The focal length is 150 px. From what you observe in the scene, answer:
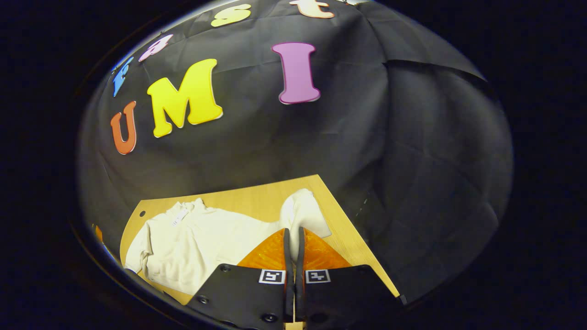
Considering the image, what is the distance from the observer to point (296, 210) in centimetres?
16.4

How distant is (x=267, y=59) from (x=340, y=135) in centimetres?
46.1

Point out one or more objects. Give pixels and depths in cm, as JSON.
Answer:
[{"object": "table", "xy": [247, 197], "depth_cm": 57.8}]

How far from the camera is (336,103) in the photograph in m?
0.52

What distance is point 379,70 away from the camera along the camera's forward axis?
1.446 feet

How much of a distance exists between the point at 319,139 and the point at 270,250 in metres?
0.55

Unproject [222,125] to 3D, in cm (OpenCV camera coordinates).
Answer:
(-26.5, -18.0, 47.7)

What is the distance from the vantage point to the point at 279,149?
0.58m

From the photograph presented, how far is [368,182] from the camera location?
0.74 metres

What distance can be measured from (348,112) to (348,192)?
1.549 feet

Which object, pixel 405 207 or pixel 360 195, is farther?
pixel 360 195

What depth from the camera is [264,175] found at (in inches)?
25.11

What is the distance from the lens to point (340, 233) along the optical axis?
38.3cm

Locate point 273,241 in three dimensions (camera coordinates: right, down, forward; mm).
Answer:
(-18, 70, 109)

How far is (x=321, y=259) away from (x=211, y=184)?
0.66 metres

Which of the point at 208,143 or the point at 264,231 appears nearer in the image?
the point at 264,231

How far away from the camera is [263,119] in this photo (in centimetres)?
50.4
